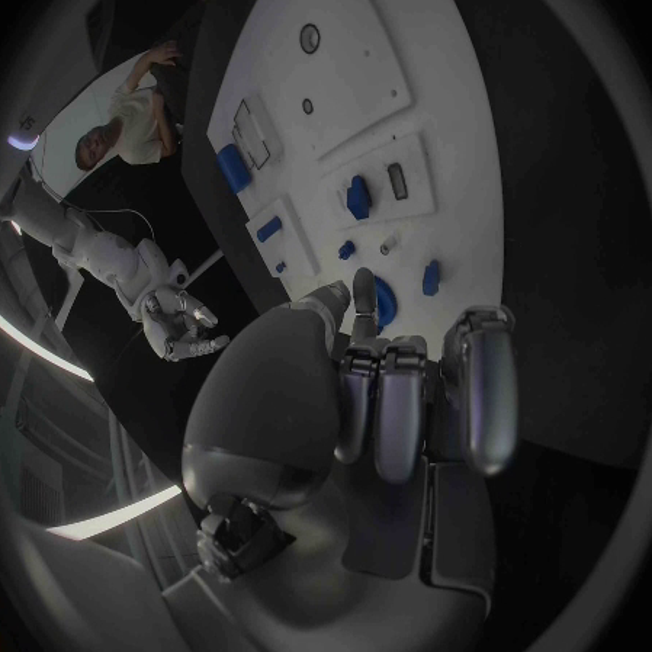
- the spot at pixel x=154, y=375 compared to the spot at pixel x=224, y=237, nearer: The spot at pixel x=224, y=237
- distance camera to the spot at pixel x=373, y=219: 6.8 inches
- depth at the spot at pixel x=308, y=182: 8.1 inches
